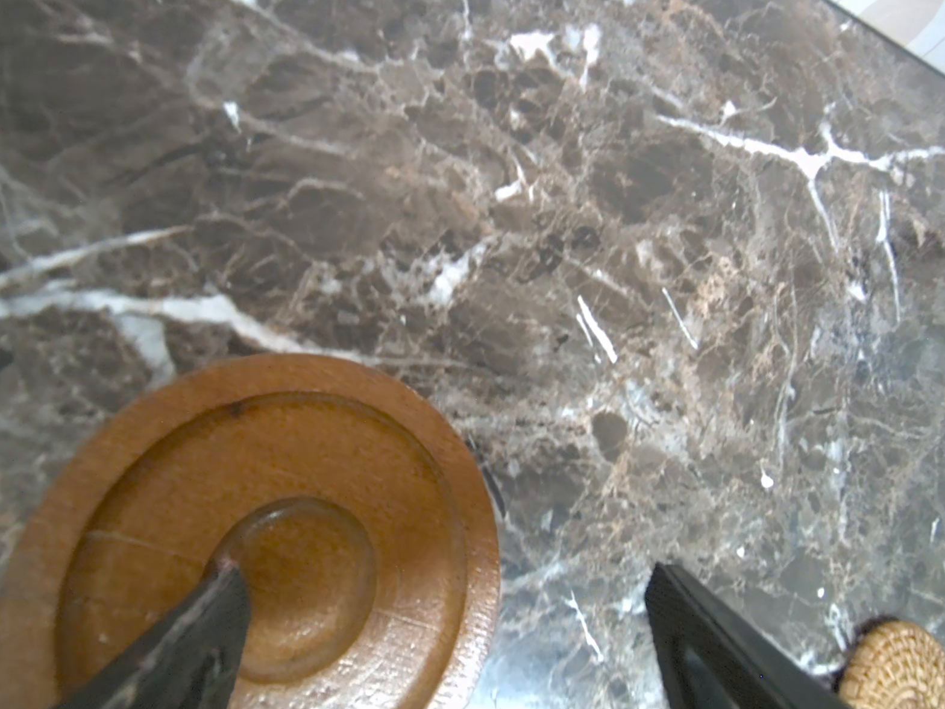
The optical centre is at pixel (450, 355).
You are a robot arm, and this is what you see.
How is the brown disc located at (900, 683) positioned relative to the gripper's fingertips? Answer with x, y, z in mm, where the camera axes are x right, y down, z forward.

(209, 89, 91)

